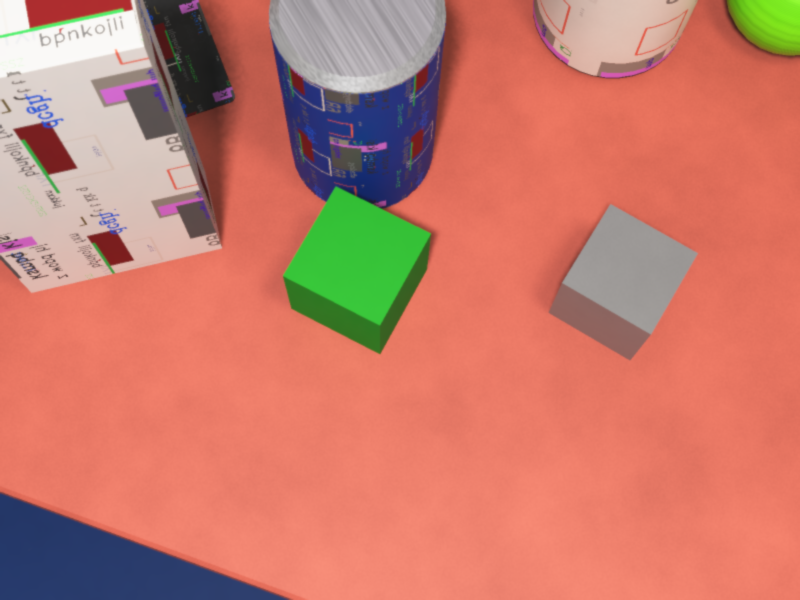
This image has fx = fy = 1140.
The cube at pixel (357, 269) and pixel (188, 104): which is further from the camera?
pixel (188, 104)
I'm wondering how far the can at pixel (360, 92) is from the cube at pixel (357, 269). Roughly is fine.
approx. 0.08 meters
Between pixel (1, 59) and the can at pixel (360, 92), which is further from where the shot was taken?
the can at pixel (360, 92)
I want the one farther from the camera, pixel (101, 167) or pixel (131, 245).
pixel (131, 245)
In this picture, how far from the camera is the block at pixel (622, 282)? Roughly is fine.
approx. 0.47 meters
Measure the straight-line distance from the block at pixel (622, 282) to pixel (131, 245). Roughly is fine.
approx. 0.21 meters
Depth to pixel (773, 16), please. Roughly is fine.
approx. 0.51 meters
